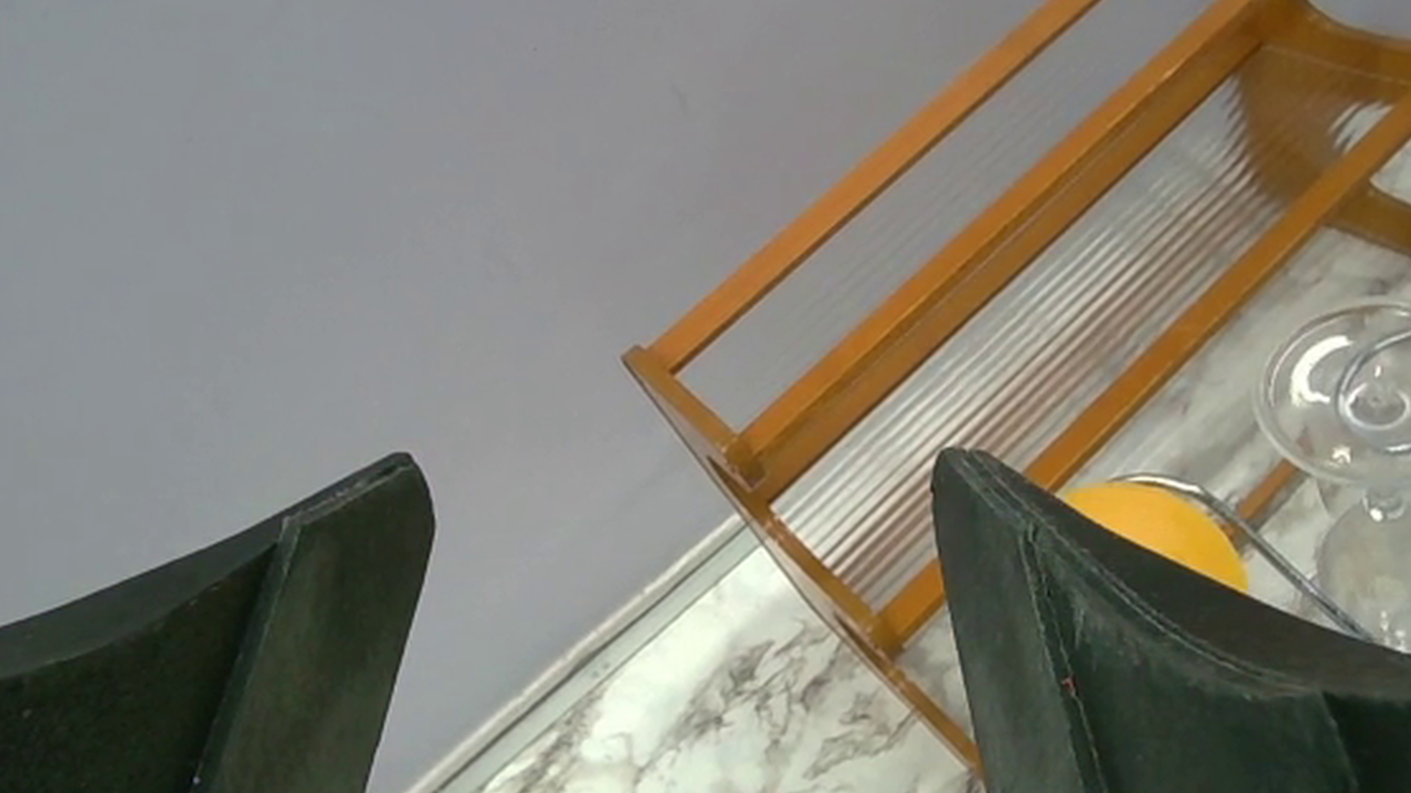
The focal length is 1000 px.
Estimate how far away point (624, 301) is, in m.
0.653
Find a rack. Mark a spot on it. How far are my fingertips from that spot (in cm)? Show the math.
Where the fingertips would meet: pixel (680, 473), depth ≈ 14.9 cm
Rack: pixel (1186, 57), depth ≈ 50.2 cm
Forward = object depth - fingertip depth = 50.2 - 14.9 = 35.3 cm
Right of the fingertips ≈ 23.9 cm
Down from the fingertips ≈ -16.6 cm
Straight-line distance = √(forward² + right² + down²) = √(35.3² + 23.9² + (-16.6)²) = 45.7 cm
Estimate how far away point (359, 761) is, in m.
0.119
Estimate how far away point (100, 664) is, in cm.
7.2
